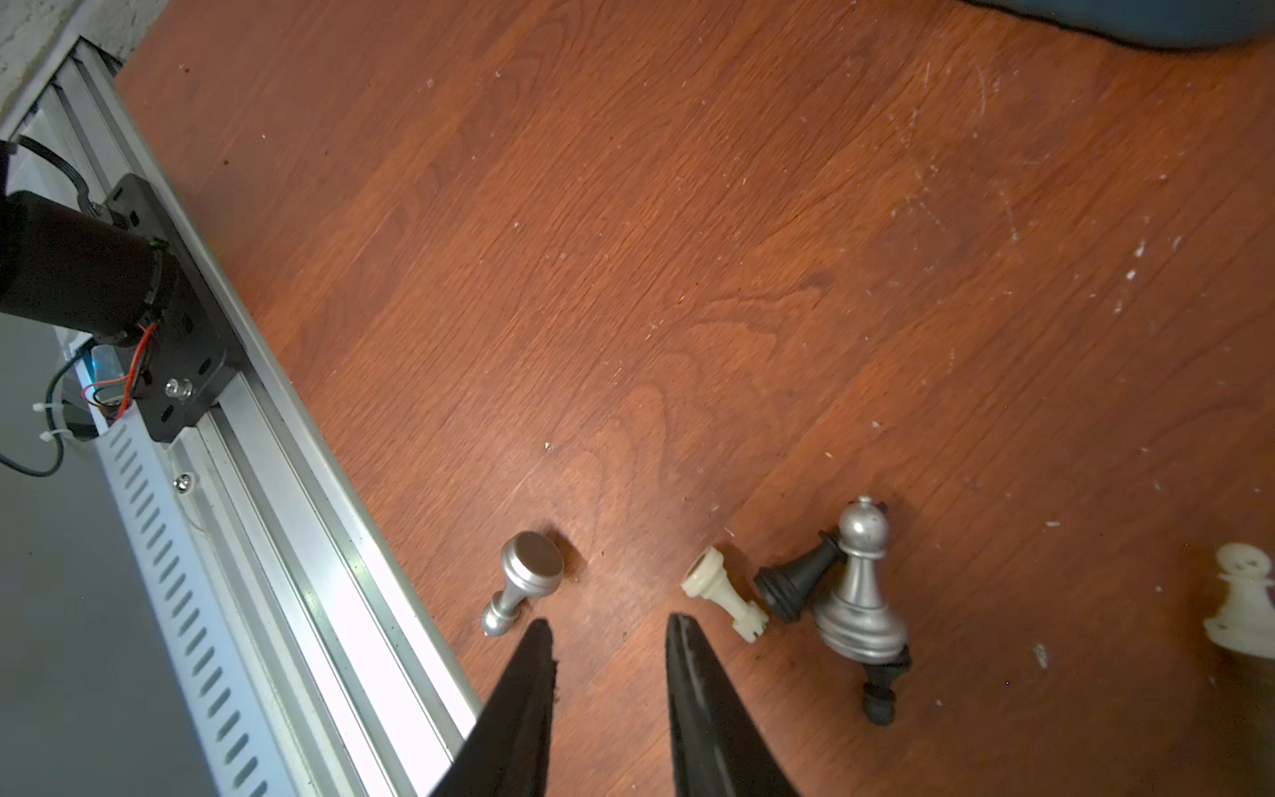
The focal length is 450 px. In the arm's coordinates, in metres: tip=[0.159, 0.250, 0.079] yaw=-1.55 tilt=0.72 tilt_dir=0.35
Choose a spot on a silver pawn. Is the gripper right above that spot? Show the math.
Silver pawn: at (520, 580)
Going straight down, the gripper lands at: (675, 584)
Offset right in the image ≈ -0.054 m
Offset up in the image ≈ 0.002 m
Image right, in the arm's axes = (cos(yaw), sin(yaw)) = (cos(-1.55), sin(-1.55)) = (0.021, -1.000)
Image up, in the arm's axes = (-sin(yaw), cos(yaw)) = (1.000, 0.021)
Move = offset right · image right + offset up · image up = -0.054 · (0.021, -1.000) + 0.002 · (1.000, 0.021) = (0.001, 0.054) m
Target = tip + move = (0.159, 0.250) + (0.001, 0.054) = (0.160, 0.304) m
Distance to move = √(0.001² + 0.054²) = 0.054 m
Lined up (within 0.02 m)? 0.054 ≥ 0.02, so no
